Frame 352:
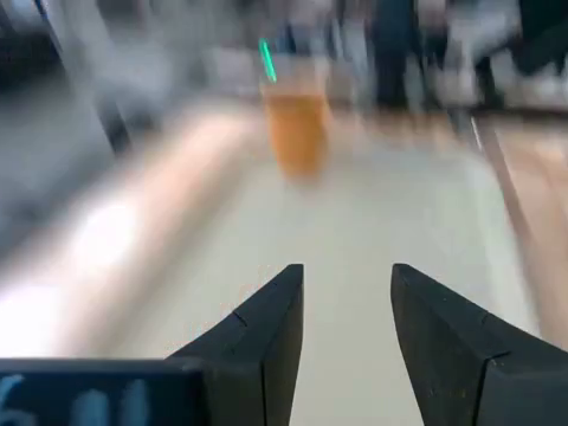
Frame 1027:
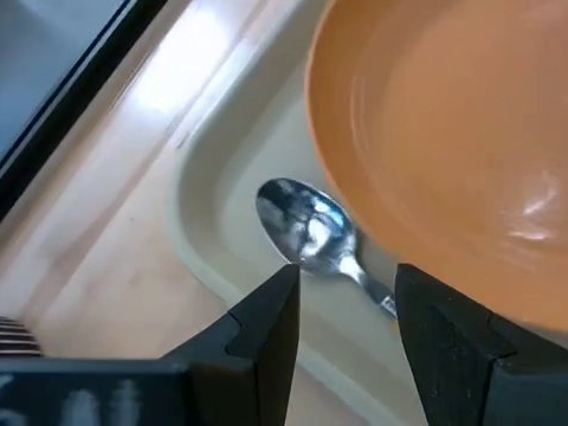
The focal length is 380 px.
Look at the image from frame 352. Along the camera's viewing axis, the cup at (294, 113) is 47.3 centimeters out.
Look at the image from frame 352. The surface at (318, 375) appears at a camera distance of 28.9 centimeters.
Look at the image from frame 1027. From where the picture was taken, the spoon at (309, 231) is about 20.6 centimeters away.
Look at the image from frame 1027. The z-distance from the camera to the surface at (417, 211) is 19.4 centimeters.
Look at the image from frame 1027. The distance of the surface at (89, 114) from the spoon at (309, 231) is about 22.9 centimeters.
